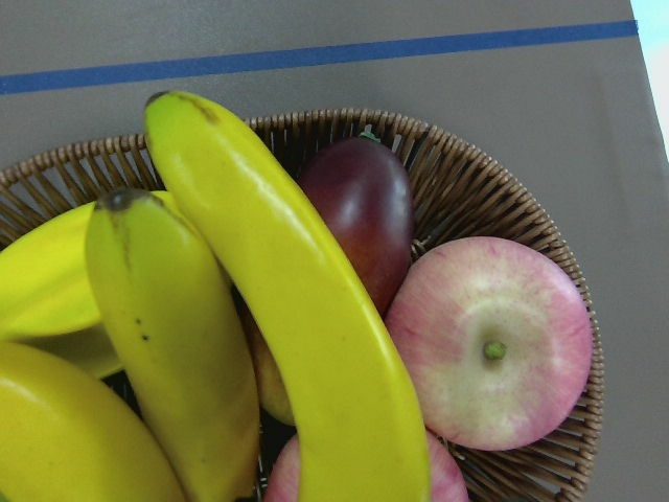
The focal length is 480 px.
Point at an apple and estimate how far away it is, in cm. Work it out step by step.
Location: (486, 319)
Opposite edges: (456, 239), (535, 439)
Size in the image = √((535 − 456)² + (439 − 239)²) = 215 px
Actual size ≈ 8.1 cm
Distance = focal length × actual size ÷ size in the image = 480 × 8.1 ÷ 215 = 18.1 cm
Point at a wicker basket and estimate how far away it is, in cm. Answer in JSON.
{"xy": [465, 196], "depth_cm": 23.5}
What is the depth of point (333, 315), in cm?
13.9
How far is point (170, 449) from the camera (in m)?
0.164
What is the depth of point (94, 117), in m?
0.250
